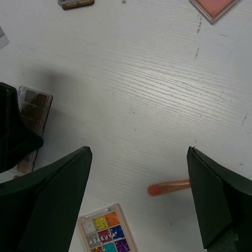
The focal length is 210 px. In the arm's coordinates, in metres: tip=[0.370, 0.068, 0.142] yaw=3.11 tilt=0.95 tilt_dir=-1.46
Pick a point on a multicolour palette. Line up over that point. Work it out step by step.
Multicolour palette: at (103, 231)
Going straight down, the gripper lands at: (162, 146)
Error right in the picture: about -0.082 m
Error up in the picture: about -0.121 m
Picture right, in the arm's axes = (cos(yaw), sin(yaw)) = (cos(3.11), sin(3.11)) = (-1.000, 0.032)
Picture up, in the arm's axes = (-sin(yaw), cos(yaw)) = (-0.032, -1.000)
Move = error right * picture right + error up * picture up = -0.082 * (-1.000, 0.032) + (-0.121) * (-0.032, -1.000) = (0.086, 0.118) m
Goal = tip + move = (0.370, 0.068) + (0.086, 0.118) = (0.456, 0.186) m
Distance to move = sqrt(0.086^2 + 0.118^2) = 0.146 m
Lined up already (within 0.02 m)? 0.146 >= 0.02, so no
